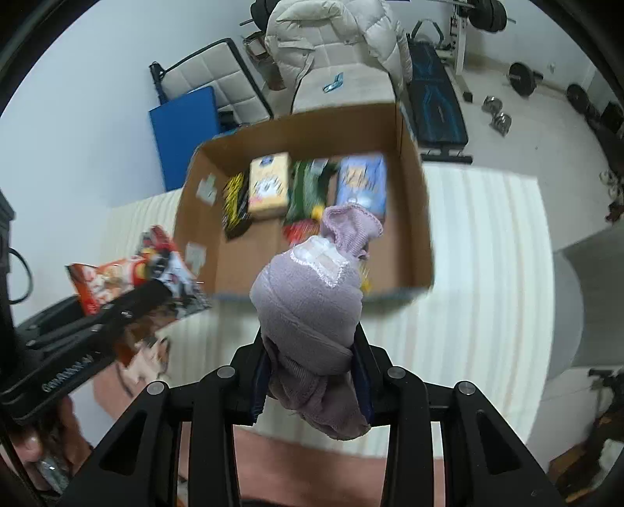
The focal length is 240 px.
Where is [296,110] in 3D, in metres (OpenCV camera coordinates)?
(-0.056, -0.597, 0.794)

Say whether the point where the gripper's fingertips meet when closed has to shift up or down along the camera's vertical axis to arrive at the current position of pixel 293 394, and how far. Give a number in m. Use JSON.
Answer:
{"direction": "down", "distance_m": 0.023}

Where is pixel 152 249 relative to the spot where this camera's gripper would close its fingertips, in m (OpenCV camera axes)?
(-0.122, -0.049, 0.026)

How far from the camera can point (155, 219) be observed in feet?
1.59

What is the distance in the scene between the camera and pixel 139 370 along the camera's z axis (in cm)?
41.5

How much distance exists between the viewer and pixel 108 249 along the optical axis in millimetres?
544

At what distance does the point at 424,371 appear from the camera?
0.27 metres

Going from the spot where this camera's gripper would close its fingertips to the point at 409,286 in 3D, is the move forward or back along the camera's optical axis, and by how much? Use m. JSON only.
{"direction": "forward", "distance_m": 0.160}

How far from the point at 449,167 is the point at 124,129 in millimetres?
984

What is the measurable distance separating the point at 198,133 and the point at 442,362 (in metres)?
0.96

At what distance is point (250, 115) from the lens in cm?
80.9

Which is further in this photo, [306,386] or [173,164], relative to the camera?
[173,164]

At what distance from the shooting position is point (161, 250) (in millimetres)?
156

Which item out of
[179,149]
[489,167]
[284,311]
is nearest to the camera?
[284,311]

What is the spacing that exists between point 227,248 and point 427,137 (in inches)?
42.65

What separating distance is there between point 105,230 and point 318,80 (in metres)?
1.01

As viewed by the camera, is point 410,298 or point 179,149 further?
point 179,149

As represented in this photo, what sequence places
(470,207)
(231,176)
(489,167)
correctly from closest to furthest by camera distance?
1. (470,207)
2. (231,176)
3. (489,167)

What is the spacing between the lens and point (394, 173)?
0.33m

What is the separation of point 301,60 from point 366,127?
0.85 meters

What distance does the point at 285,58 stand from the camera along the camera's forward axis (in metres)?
0.77

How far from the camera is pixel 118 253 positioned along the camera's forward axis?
51.7 cm

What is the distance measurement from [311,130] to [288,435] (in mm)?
458

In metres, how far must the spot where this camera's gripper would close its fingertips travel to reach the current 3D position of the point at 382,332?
0.20

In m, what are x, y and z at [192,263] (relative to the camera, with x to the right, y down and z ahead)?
(-0.179, -0.002, 0.335)

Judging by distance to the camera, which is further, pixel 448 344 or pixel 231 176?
pixel 231 176

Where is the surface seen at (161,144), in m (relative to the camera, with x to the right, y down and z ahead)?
(-0.585, -0.474, 0.724)
